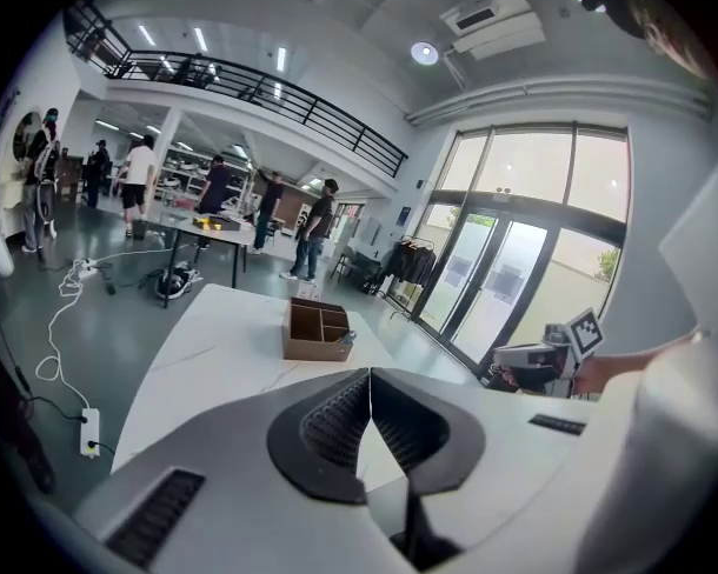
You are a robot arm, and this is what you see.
The direct distance between the box near (317,331) and the point at (417,267) works out to 2.77 m.
The distance from the camera to the box near (317,331) is 0.54 m.
Comparing the point at (253,235) with the point at (492,173), the object at greater depth is the point at (492,173).
By my estimate, the point at (502,259) is 2.24 m from the camera.
The point at (245,197) lies at roughly 3.29 m from the camera.
